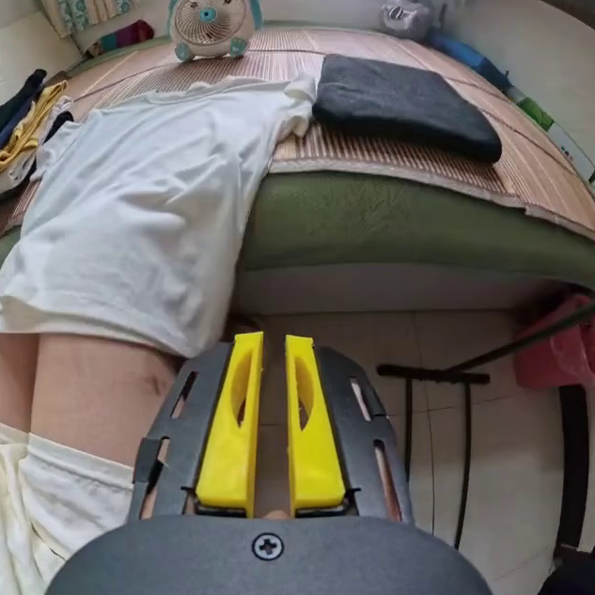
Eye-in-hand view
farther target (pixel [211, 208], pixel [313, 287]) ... pixel [313, 287]
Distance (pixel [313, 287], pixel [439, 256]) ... 353 mm
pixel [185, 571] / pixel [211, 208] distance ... 385 mm
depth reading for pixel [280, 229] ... 404 mm
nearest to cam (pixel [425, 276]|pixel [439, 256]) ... pixel [439, 256]
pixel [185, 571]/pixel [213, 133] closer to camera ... pixel [185, 571]
